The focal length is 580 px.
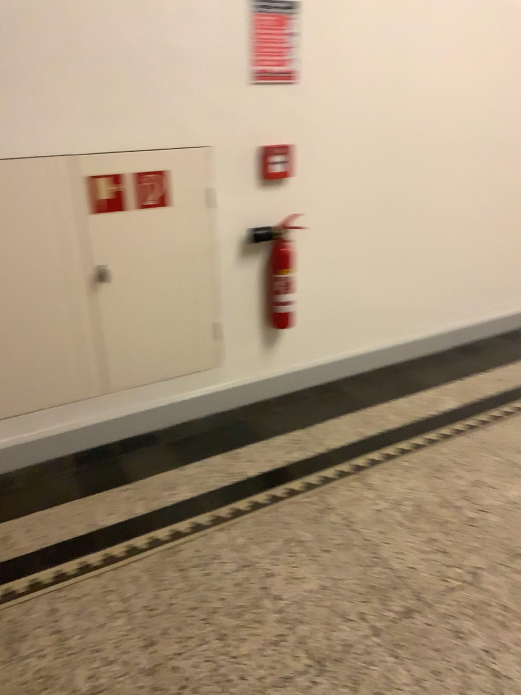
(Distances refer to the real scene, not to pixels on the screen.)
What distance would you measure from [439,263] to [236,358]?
118cm

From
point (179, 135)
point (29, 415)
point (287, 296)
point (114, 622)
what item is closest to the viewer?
point (114, 622)

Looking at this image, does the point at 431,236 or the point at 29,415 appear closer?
the point at 29,415

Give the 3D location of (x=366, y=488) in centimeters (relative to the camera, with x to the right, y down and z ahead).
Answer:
(41, 58, 225)

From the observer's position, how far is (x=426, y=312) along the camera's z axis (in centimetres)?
307

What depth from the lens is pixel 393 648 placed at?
1.61 metres

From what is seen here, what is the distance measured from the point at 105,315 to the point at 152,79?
2.99 ft

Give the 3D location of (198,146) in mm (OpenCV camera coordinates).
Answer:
(-239, -753, 2260)

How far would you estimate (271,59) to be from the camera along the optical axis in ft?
7.37

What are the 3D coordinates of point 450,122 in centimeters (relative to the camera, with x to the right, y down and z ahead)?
(89, -101, 269)

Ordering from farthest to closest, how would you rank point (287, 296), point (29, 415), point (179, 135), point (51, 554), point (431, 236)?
point (431, 236) → point (287, 296) → point (29, 415) → point (179, 135) → point (51, 554)

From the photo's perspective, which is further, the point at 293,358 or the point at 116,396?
the point at 293,358

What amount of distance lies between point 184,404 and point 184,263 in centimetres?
66

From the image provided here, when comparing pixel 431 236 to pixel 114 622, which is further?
pixel 431 236

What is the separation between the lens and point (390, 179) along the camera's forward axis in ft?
8.79

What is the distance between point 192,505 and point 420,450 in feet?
3.27

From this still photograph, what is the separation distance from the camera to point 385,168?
265cm

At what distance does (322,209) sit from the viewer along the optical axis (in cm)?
259

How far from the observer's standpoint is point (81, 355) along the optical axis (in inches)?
93.3

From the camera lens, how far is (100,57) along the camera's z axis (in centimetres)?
201

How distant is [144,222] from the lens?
2.28 metres

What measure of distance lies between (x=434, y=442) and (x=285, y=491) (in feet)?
2.41

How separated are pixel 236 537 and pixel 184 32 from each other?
71.0 inches
